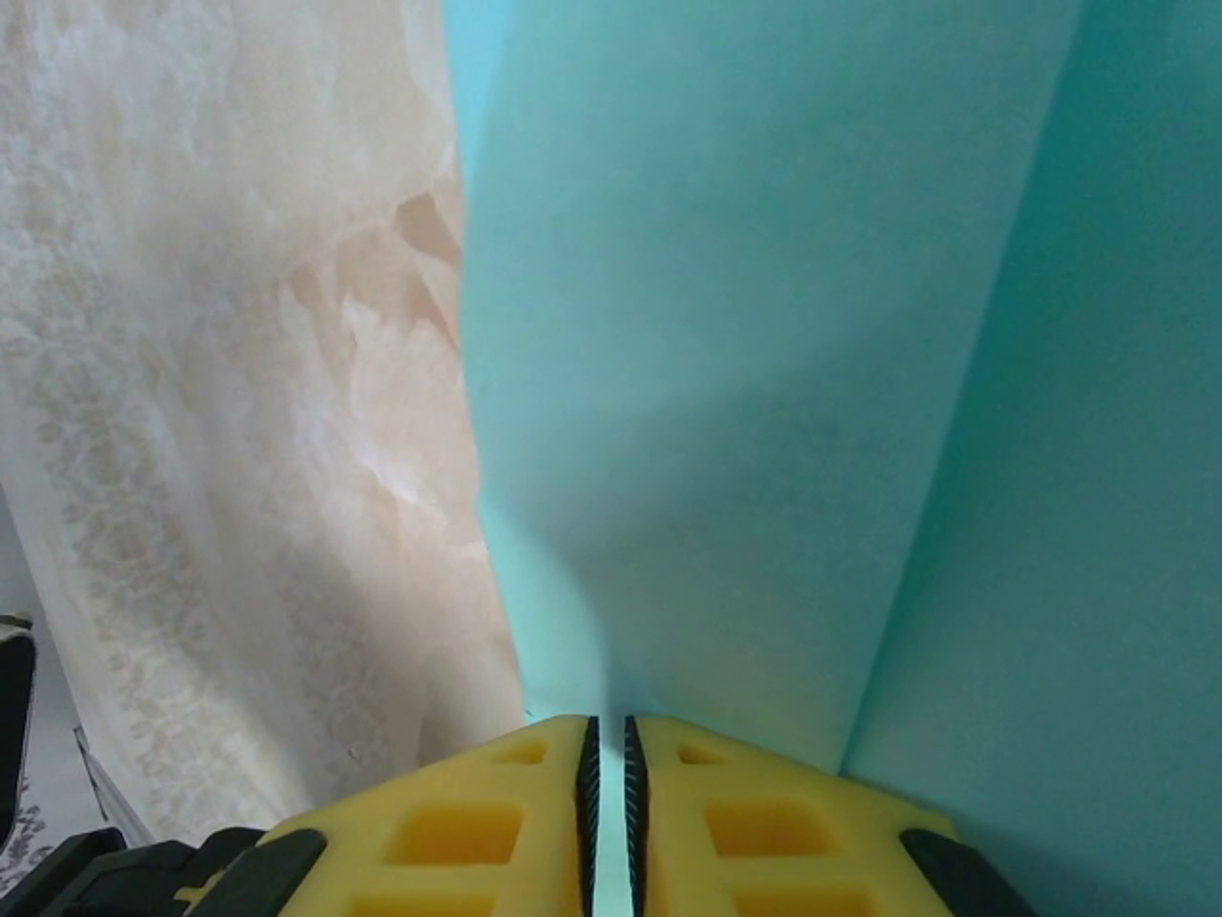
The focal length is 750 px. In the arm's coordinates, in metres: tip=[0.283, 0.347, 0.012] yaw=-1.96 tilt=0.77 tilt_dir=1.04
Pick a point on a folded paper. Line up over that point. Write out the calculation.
Folded paper: pixel (764, 383)
Spot straight below the gripper: (632, 739)
Error right in the picture ~ 0.016 m
Error up in the picture ~ 0.049 m
Picture right, in the arm's axes = (cos(yaw), sin(yaw)) = (cos(-1.96), sin(-1.96)) = (-0.379, -0.925)
Picture up, in the arm's axes = (-sin(yaw), cos(yaw)) = (0.925, -0.379)
Move = error right * picture right + error up * picture up = 0.016 * (-0.379, -0.925) + 0.049 * (0.925, -0.379) = (0.039, -0.033) m
Goal = tip + move = (0.283, 0.347) + (0.039, -0.033) = (0.322, 0.314) m
Distance to move = sqrt(0.039**2 + (-0.033)**2) = 0.051 m
Lined up already (within 0.02 m)? 0.051 >= 0.02, so no
